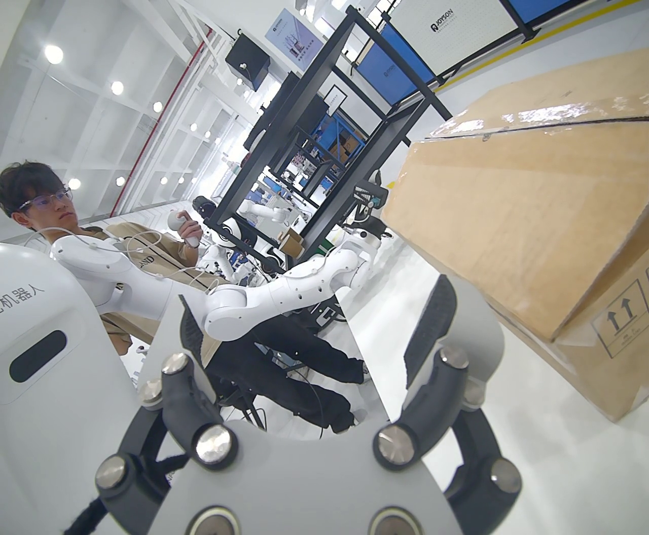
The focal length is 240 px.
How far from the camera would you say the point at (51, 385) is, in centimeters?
23.3
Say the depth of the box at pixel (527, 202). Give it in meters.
0.152
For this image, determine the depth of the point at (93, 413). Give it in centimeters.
26.3
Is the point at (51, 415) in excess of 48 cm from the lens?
nope
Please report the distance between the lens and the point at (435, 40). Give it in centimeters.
208.8
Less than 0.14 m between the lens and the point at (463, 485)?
yep
